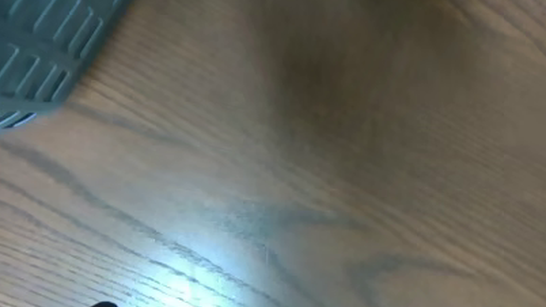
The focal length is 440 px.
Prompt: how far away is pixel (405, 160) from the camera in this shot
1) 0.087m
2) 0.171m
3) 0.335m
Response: 3) 0.335m

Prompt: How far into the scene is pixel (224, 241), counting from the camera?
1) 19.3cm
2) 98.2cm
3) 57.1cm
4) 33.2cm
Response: 4) 33.2cm

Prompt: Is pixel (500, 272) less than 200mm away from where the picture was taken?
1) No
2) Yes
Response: 1) No

